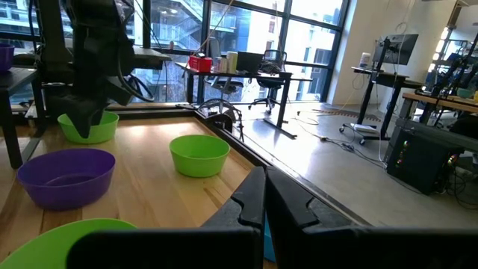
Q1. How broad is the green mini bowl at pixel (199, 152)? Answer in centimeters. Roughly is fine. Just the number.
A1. 10

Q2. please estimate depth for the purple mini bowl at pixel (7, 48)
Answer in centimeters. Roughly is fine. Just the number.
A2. 44

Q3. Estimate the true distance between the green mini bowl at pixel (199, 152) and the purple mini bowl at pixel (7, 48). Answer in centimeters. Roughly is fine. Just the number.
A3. 40

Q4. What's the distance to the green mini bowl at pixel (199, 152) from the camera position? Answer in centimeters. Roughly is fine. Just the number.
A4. 53

